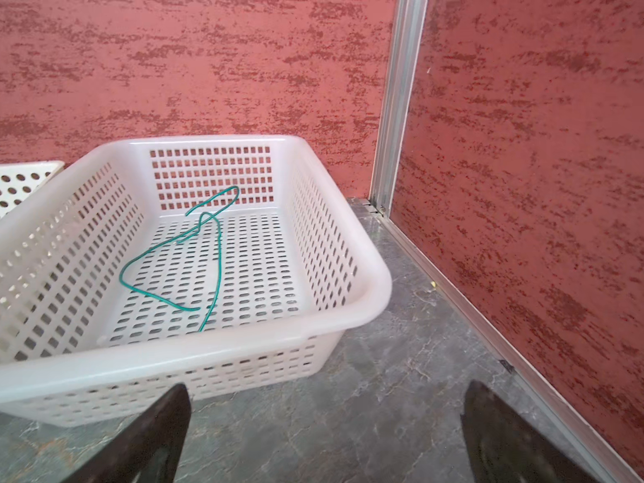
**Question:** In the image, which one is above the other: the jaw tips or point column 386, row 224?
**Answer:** point column 386, row 224

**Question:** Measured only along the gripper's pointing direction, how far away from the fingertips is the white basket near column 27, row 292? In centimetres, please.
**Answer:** 9.7 cm

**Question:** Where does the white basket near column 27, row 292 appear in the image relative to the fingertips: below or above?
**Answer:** above

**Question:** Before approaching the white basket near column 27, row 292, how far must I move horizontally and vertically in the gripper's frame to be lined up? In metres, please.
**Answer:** left by 0.210 m / down by 0.029 m

